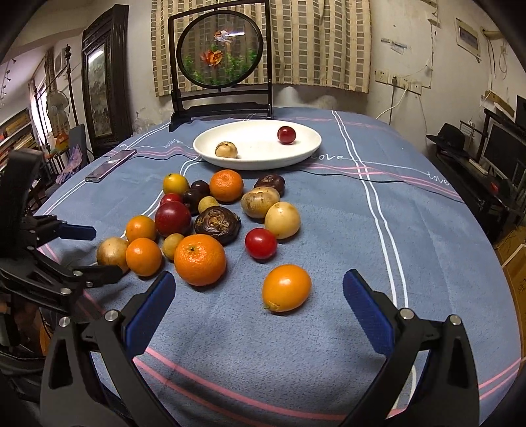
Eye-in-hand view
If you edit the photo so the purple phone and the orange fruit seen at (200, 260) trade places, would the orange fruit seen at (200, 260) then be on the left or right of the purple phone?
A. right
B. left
B.
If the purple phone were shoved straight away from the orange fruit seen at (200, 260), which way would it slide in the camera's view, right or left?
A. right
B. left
B.
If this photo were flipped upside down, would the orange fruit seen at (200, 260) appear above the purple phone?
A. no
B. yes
B.
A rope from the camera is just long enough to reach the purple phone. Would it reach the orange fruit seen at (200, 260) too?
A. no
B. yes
B.
